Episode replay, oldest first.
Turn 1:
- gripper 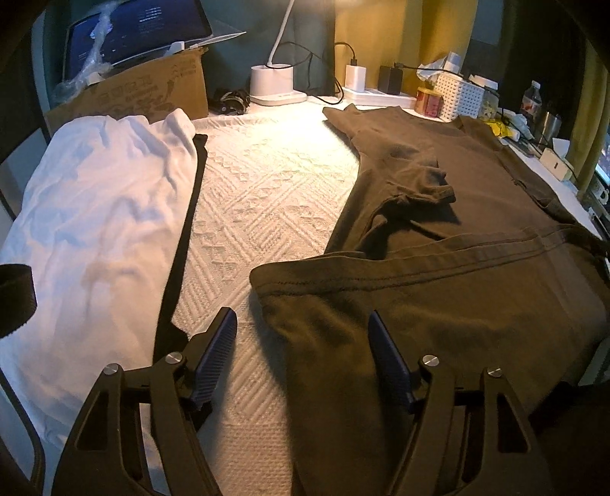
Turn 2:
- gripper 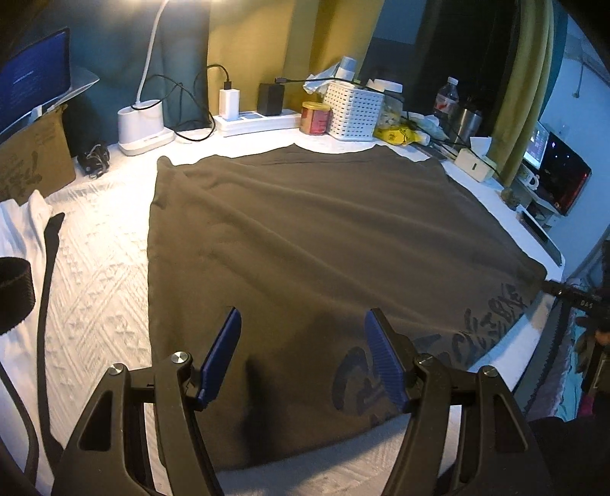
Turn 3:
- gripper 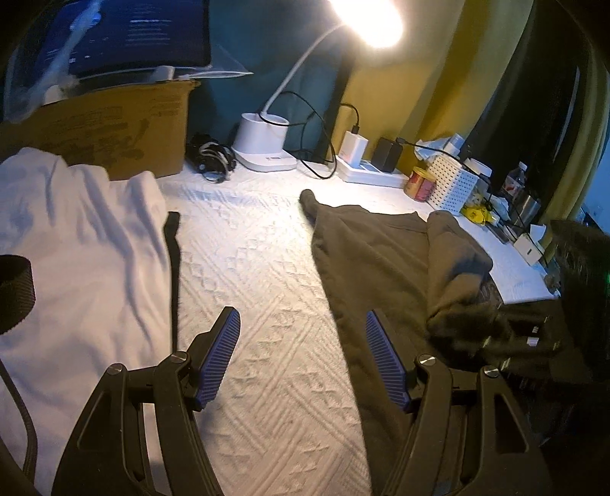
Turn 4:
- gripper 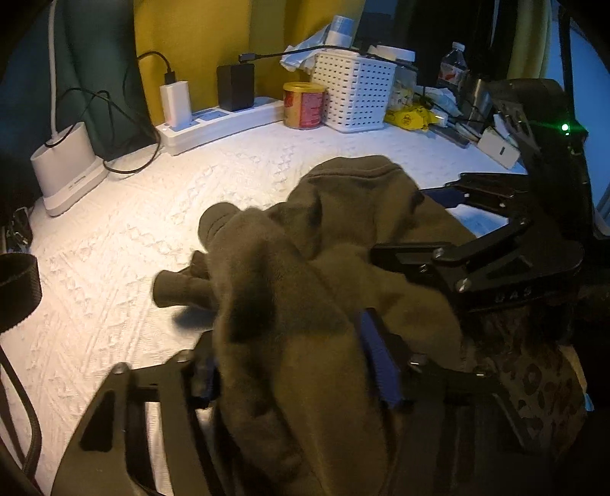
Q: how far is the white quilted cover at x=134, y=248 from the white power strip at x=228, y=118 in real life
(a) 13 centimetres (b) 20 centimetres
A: (b)
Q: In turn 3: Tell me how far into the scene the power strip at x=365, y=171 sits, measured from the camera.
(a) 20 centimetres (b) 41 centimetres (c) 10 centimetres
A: (b)
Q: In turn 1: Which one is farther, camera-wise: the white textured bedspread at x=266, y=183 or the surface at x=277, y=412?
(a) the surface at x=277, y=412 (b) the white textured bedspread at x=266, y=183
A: (b)
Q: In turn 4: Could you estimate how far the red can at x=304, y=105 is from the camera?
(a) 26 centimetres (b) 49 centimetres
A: (a)
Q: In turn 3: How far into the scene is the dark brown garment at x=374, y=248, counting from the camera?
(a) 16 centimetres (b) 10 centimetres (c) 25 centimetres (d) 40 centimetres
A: (c)
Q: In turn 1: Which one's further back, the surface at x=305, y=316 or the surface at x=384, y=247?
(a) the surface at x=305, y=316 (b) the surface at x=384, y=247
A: (b)
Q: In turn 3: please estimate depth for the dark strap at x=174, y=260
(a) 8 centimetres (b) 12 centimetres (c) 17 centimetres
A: (c)
